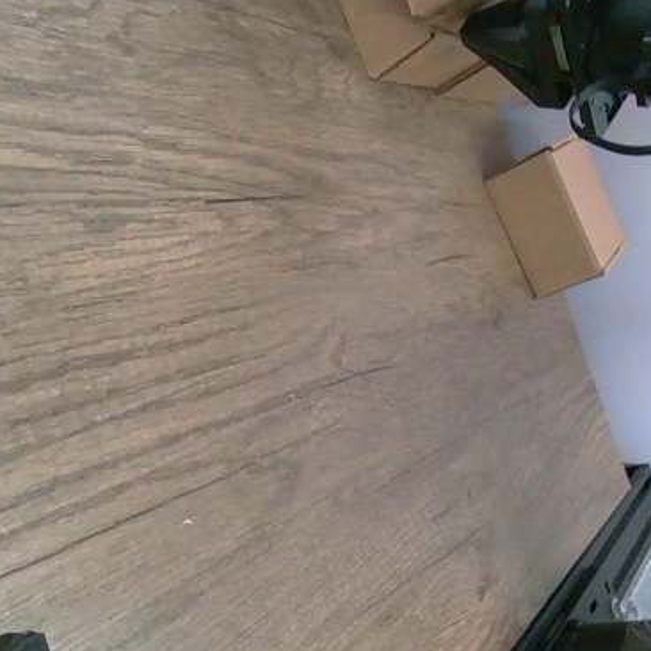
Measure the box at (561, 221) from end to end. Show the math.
Real size ~ 11.0 cm
Opposite edges: (532, 156), (587, 280)
Size in the image = sqrt((587 - 532)**2 + (280 - 156)**2) = 136 px
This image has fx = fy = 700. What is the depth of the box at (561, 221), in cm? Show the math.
Distance = focal length * real size / size in the image = 700 * 11.0 / 136 = 56.6 cm
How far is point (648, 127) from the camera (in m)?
0.639
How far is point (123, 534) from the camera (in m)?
0.257
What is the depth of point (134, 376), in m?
0.277
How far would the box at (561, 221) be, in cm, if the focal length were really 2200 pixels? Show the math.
Distance = focal length * real size / size in the image = 2200 * 11.0 / 136 = 177.9 cm
